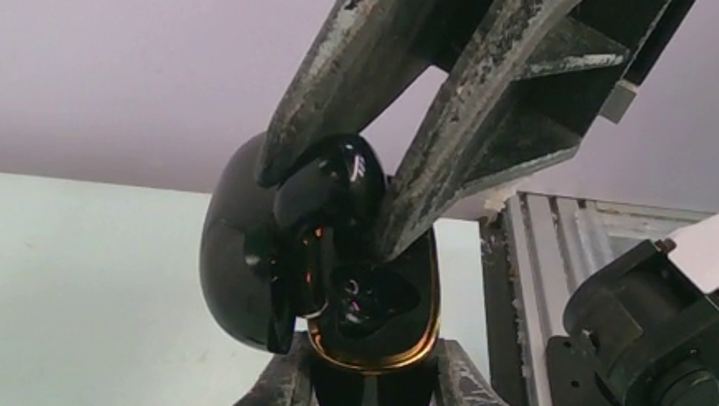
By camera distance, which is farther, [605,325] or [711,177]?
[711,177]

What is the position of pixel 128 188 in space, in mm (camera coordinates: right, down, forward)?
(-215, -12, 677)

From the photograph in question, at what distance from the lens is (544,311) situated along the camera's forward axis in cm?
57.1

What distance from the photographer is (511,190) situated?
715 millimetres

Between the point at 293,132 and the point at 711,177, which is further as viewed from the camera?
the point at 711,177

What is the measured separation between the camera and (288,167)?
11.0 cm

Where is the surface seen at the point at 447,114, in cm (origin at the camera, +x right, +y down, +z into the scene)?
(1.3, -1.3, 10.4)

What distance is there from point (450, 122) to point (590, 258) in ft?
1.863

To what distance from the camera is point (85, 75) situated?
0.680 m

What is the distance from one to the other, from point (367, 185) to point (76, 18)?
0.623 m

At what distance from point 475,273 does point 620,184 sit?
0.671 feet

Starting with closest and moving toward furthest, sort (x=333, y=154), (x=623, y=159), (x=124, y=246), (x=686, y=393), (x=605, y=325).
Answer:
(x=333, y=154) < (x=686, y=393) < (x=605, y=325) < (x=124, y=246) < (x=623, y=159)

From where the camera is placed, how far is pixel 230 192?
11.6cm

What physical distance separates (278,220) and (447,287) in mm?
492

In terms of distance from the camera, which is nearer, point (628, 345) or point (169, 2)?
point (628, 345)

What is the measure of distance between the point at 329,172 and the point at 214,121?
0.614 m

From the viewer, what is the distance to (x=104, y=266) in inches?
22.98

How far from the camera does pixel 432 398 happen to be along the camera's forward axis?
4.74 inches

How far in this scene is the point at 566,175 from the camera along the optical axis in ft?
2.302

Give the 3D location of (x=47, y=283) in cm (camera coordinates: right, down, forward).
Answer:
(-24.3, 6.3, 56.1)

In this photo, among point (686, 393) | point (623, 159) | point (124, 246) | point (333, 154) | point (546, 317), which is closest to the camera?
point (333, 154)

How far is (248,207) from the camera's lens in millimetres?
111

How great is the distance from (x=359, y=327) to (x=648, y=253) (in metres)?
0.318
